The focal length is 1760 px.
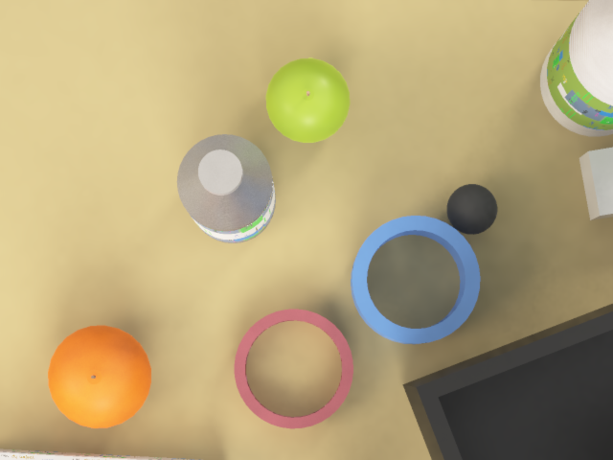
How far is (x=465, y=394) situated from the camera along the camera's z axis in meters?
1.391

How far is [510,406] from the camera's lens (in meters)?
1.390

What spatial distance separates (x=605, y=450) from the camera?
4.552ft

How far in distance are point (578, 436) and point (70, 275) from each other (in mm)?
422

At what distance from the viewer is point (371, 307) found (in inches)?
53.18

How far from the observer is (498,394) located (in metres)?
1.391

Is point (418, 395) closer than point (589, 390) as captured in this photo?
Yes

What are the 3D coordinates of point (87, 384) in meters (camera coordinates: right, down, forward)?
(-0.164, 0.116, 1.321)

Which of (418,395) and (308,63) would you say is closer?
(418,395)

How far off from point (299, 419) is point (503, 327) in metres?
0.179

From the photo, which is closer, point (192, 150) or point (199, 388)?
point (192, 150)

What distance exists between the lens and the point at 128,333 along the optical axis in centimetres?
136.3

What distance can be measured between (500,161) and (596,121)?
103 mm

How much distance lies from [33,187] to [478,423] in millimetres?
401

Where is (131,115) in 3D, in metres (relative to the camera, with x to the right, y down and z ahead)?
(-0.140, -0.092, 1.410)

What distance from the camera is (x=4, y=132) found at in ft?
4.623

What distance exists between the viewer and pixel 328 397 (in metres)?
1.393
